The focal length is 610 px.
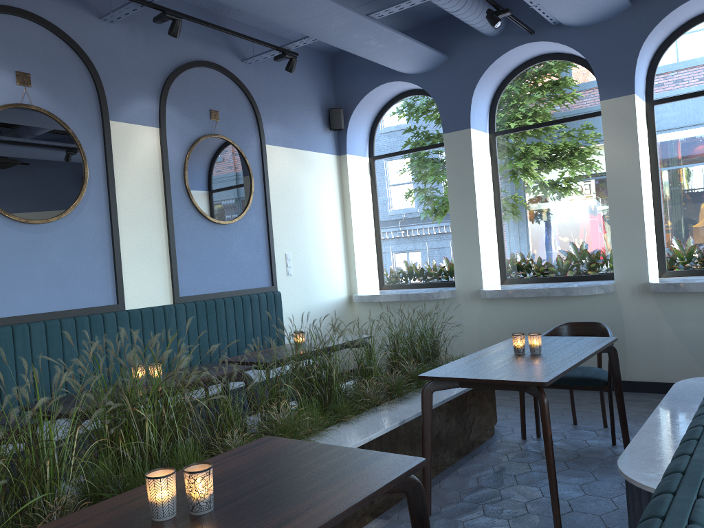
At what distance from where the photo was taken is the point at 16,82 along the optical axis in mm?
4320

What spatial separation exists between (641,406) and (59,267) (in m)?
4.74

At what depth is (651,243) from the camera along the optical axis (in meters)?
5.63

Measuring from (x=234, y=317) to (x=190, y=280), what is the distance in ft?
1.91

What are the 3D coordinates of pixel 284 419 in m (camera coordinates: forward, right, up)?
(3.20, -0.36, -0.82)

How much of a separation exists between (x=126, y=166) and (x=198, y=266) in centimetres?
108

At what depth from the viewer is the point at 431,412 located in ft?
10.7

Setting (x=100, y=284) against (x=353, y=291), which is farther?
(x=353, y=291)

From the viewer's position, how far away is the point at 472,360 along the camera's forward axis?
142 inches

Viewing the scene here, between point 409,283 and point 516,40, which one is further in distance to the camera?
point 409,283

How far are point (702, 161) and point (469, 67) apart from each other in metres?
2.40

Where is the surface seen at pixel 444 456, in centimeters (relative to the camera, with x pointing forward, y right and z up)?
(391, 59, -124)

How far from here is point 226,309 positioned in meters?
5.67

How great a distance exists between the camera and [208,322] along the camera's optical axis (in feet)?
18.0

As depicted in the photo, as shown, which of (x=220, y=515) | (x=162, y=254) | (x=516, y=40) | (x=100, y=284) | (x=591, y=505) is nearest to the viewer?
(x=220, y=515)

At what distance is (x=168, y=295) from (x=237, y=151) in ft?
5.36

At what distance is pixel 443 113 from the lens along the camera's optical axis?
6.54m

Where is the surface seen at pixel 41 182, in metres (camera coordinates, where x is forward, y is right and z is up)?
(4.41, -2.25, 0.59)

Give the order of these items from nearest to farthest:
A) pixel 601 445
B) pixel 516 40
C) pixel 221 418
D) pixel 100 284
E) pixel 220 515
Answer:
1. pixel 220 515
2. pixel 221 418
3. pixel 601 445
4. pixel 100 284
5. pixel 516 40

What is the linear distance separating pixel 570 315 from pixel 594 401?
88 cm

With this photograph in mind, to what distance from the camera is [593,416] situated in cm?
489

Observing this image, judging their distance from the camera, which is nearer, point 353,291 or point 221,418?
point 221,418

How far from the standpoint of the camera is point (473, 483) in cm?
368
